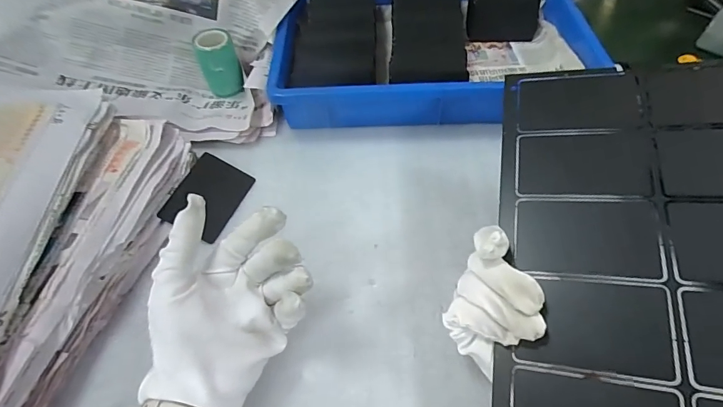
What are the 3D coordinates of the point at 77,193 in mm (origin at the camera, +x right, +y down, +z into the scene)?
(-237, -9, 333)

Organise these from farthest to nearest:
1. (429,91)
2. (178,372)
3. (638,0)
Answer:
(638,0)
(429,91)
(178,372)

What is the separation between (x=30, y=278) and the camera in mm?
288

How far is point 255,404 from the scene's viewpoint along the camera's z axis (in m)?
0.293

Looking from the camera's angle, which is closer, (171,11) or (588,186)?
(588,186)

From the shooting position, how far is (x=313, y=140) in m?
0.442

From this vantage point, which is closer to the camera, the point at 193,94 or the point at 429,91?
the point at 429,91

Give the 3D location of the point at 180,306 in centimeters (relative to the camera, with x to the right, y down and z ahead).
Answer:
(-11.5, 6.5, 25.4)

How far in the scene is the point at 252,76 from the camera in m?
0.456

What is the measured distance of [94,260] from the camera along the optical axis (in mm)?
316

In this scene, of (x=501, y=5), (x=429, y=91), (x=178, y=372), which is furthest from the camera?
(x=501, y=5)

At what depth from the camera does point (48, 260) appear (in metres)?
0.301

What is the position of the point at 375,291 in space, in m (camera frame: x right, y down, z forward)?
(0.012, 0.077, 0.350)

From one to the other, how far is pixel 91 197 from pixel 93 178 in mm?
22

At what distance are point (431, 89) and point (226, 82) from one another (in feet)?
0.764

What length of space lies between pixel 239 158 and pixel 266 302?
7.46 inches

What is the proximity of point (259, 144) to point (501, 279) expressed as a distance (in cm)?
29.5

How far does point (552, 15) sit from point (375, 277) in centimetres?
42.9

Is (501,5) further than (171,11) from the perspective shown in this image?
Yes

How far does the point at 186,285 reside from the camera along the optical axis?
262 mm

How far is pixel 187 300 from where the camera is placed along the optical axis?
0.258 metres

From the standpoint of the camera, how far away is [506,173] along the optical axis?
12.41 inches

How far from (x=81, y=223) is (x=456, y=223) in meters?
0.326
